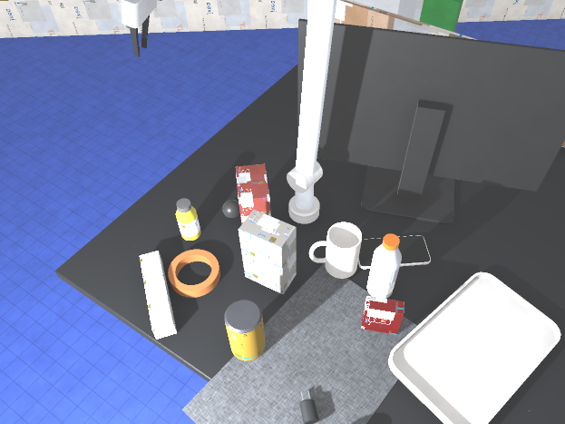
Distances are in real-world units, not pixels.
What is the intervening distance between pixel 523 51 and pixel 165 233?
822 millimetres

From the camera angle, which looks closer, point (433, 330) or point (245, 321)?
point (245, 321)

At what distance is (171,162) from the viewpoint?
2.26 m

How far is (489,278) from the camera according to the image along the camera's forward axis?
1.02m

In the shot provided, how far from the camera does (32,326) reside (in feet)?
5.72

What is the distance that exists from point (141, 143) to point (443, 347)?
1.82 metres

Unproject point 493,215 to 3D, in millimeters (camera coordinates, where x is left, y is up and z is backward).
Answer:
(-503, -9, -1143)

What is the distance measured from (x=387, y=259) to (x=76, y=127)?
2.00 meters

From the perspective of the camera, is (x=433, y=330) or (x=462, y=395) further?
(x=433, y=330)

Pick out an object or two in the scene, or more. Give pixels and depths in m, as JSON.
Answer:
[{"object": "plug", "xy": [308, 410], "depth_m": 0.840}, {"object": "box", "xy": [382, 315], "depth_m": 0.907}]

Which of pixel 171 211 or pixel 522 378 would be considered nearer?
pixel 522 378

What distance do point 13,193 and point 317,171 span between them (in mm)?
1650

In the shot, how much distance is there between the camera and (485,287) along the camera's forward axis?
101.2 centimetres

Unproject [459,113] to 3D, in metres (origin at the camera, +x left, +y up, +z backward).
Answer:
(-0.362, 0.202, -0.986)

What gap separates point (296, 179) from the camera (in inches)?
41.02

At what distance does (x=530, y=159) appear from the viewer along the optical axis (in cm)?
102.9

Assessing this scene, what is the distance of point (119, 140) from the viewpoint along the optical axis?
2.37 meters

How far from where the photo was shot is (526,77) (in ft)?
2.93
